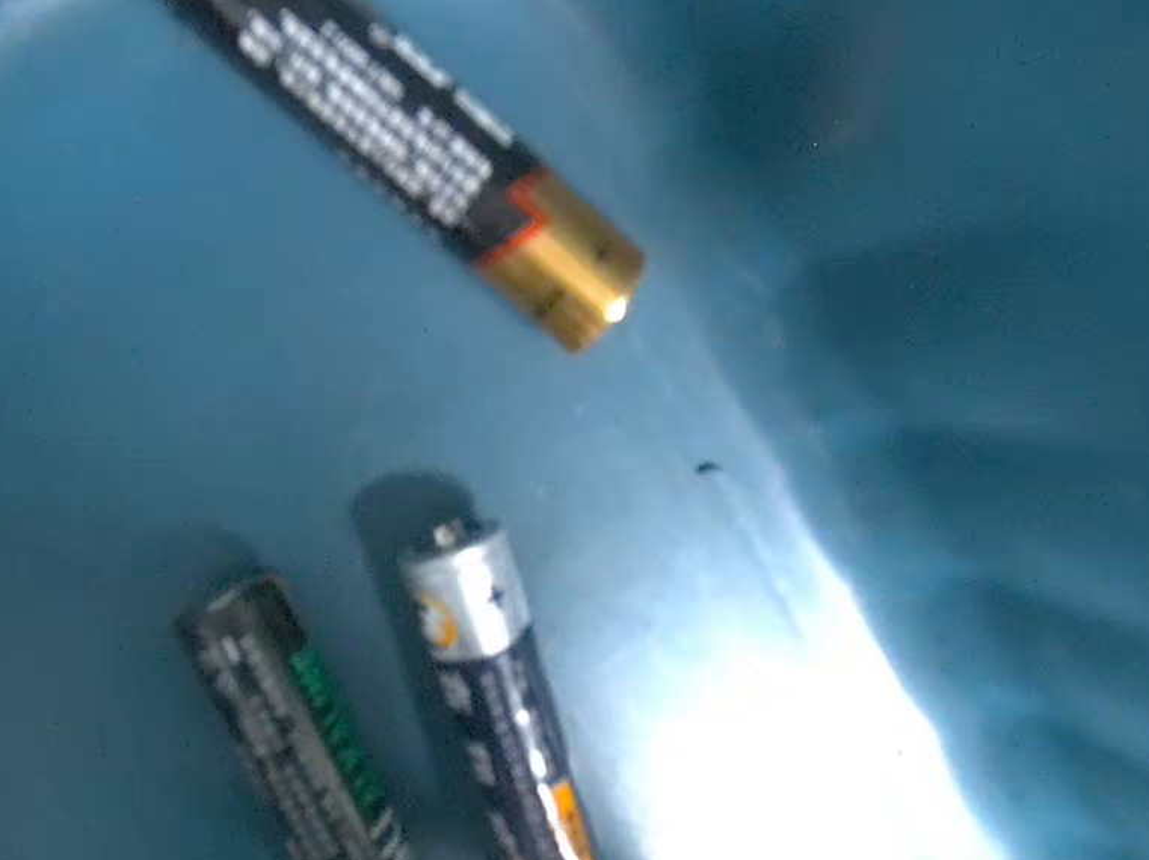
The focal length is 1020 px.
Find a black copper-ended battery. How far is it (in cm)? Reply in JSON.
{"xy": [301, 36], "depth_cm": 8.2}
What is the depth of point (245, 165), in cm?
8.7
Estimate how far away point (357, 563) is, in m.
0.095
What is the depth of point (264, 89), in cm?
8.5
